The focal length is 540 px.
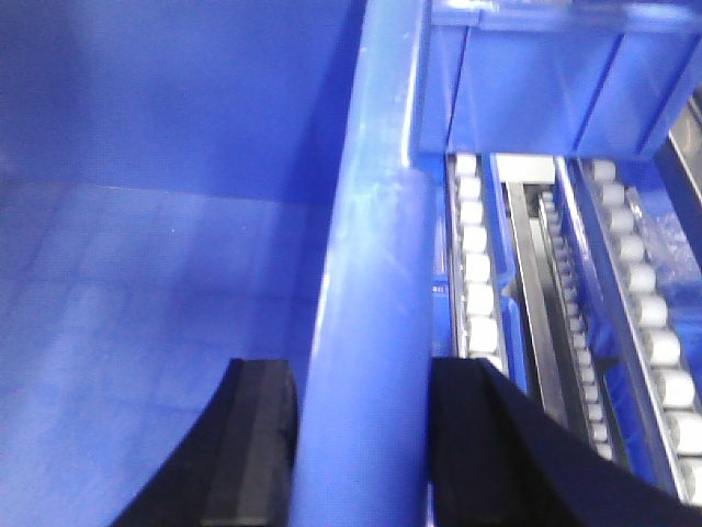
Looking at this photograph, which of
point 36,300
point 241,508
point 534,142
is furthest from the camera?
point 534,142

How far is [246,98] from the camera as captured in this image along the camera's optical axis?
0.26 metres

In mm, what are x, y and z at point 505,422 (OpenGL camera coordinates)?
(25, -29, -90)

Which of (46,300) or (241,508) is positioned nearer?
(241,508)

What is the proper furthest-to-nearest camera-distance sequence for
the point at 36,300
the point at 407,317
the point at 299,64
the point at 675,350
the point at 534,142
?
the point at 534,142
the point at 675,350
the point at 36,300
the point at 299,64
the point at 407,317

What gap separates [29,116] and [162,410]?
0.17 metres

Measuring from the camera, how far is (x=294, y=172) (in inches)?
12.45

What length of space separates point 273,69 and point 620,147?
0.46 metres

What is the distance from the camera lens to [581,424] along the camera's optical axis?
949 mm

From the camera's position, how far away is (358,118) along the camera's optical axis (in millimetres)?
146

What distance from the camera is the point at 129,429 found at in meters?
0.26

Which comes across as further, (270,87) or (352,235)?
(270,87)

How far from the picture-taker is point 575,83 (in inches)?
21.08

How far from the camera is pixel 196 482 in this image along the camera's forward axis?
7.9 centimetres

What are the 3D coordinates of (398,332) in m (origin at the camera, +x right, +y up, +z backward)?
(0.009, -0.017, -0.109)

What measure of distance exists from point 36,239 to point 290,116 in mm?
166

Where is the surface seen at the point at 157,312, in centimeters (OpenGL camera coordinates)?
(-10.4, -3.4, -29.2)

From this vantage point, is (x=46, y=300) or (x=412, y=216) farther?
(x=46, y=300)

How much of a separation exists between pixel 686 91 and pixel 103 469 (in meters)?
0.58

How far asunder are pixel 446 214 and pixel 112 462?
47.0 cm

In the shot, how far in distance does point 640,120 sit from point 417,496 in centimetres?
57.3

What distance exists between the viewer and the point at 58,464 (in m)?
0.25

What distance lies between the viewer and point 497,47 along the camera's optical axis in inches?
20.04
